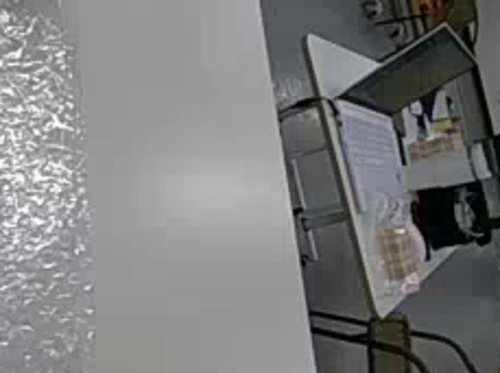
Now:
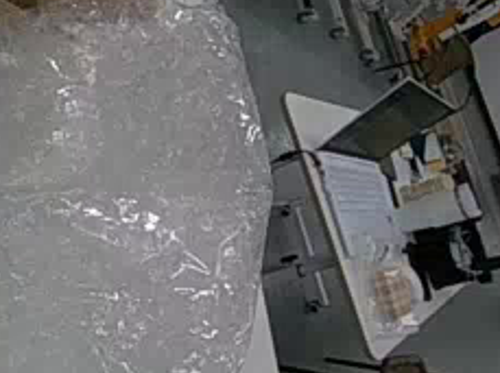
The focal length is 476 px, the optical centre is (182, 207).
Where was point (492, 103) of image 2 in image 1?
[485, 67]
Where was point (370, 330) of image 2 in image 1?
[376, 287]
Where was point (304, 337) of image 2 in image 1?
hidden
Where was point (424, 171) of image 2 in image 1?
[431, 129]
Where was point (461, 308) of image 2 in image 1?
[436, 268]
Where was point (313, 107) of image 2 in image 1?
[332, 53]
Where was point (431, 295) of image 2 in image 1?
[430, 255]
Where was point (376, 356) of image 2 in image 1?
[380, 313]
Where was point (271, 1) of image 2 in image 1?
out of view
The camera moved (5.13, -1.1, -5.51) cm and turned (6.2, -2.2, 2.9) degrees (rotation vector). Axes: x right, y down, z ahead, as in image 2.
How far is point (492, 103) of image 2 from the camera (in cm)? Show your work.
Match in image 1: (485, 67)
Lens distortion: small
Without the rotation = (485, 67) rotated by (-6.2, 2.2, -2.9) degrees = (496, 103)
Disparity in x = 496 − 492 = 4 px, too small to triangulate
Depth ≈ 912.5 cm
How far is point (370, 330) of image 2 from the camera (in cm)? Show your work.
Match in image 1: (376, 287)
Lens distortion: small
Without the rotation = (376, 287) rotated by (-6.2, 2.2, -2.9) degrees = (408, 332)
Disparity in x = 408 − 370 = 38 px
Pixels from centre = 408 − 182 = 226 px
Depth = (focal length × move right − pixels from centre × move ahead) ÷ disparity = (476 × 5.13 − 226 × (-5.51)) ÷ 38 = (2441.88 − (-1245.26)) ÷ 38 = 3687.14 ÷ 38 = 97.0 cm
